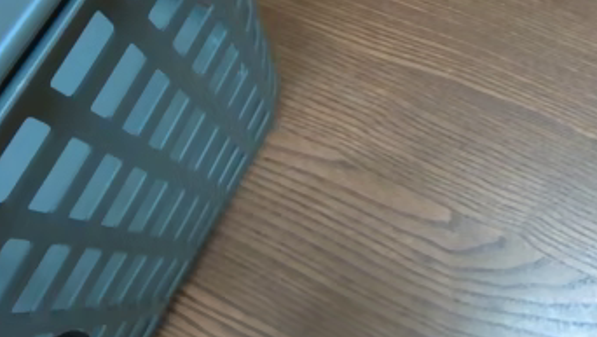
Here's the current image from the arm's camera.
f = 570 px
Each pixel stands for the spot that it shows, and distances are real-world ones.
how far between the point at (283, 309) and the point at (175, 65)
My estimate is 8.1 inches.
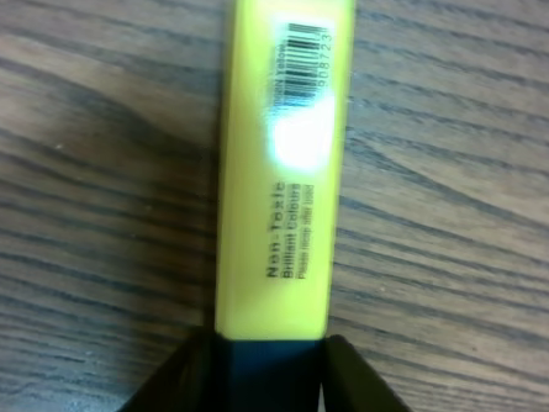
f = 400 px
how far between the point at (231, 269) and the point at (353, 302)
My estimate is 1.5 inches.
